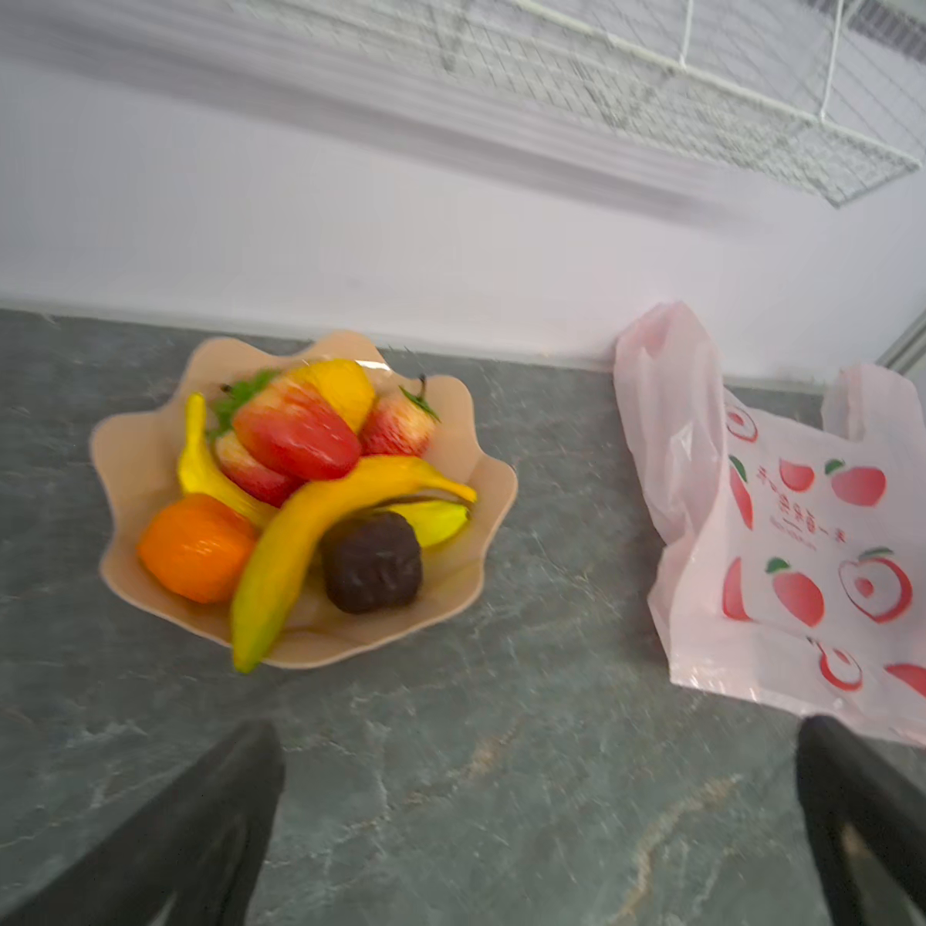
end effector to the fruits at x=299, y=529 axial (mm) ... 191
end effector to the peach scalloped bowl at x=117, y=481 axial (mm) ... 206
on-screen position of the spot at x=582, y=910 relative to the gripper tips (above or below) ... below
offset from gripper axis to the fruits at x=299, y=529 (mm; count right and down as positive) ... [-127, 82]
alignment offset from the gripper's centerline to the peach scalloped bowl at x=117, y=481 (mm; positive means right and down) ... [-234, 60]
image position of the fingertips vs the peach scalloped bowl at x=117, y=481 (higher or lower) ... lower
